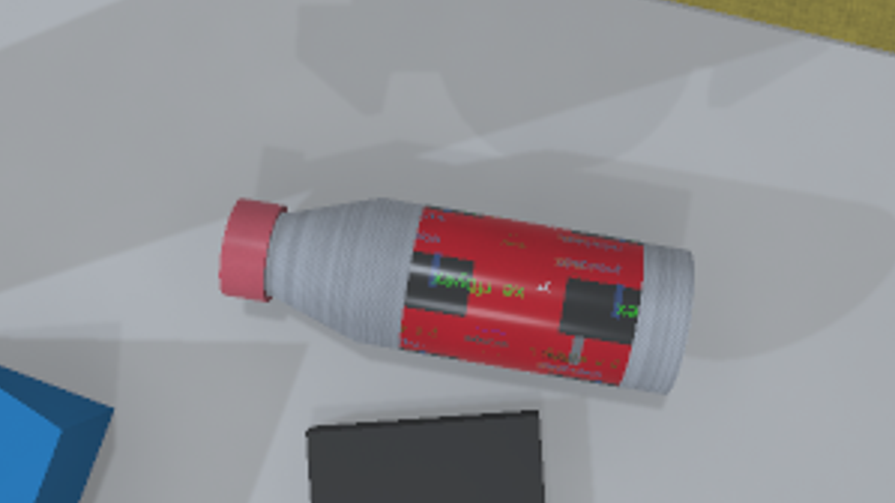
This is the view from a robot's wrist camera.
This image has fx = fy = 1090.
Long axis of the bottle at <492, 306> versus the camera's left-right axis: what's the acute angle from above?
10 deg
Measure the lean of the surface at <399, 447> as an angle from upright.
90 deg
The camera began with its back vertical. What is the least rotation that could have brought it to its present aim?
88 deg
